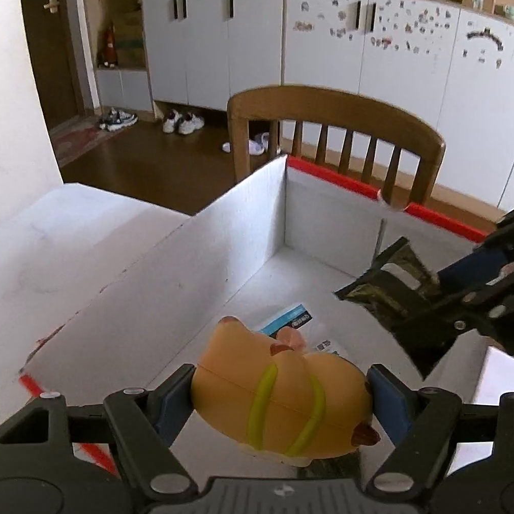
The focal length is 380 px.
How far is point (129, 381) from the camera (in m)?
0.26
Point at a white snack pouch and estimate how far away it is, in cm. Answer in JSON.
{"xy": [301, 323], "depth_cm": 32.1}
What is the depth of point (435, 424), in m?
0.08
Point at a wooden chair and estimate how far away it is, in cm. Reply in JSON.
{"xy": [341, 108], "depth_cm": 69.8}
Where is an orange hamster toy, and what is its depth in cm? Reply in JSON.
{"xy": [280, 401], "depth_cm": 12.0}
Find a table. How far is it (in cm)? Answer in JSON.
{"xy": [6, 267], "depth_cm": 37.8}
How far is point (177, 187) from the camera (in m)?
1.88
